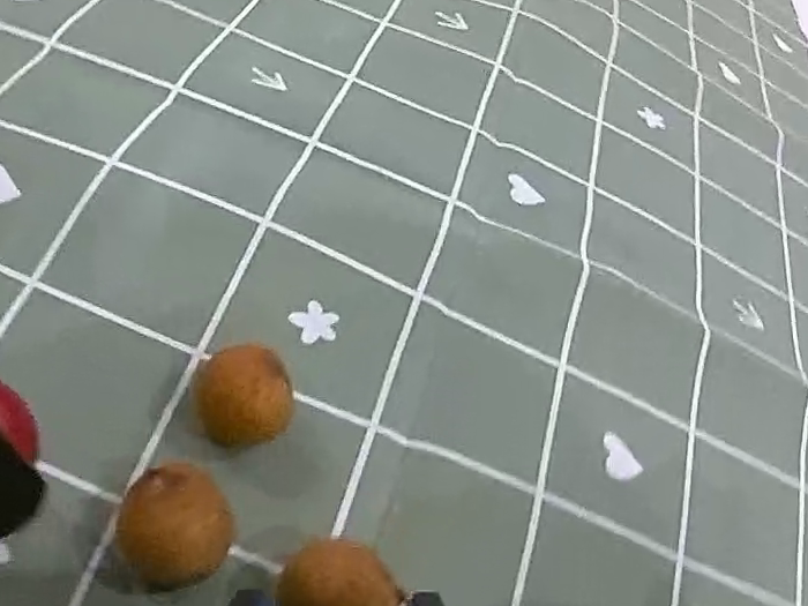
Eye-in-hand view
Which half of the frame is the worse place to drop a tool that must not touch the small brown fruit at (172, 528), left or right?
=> Left
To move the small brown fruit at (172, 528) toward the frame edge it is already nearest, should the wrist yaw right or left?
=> Right
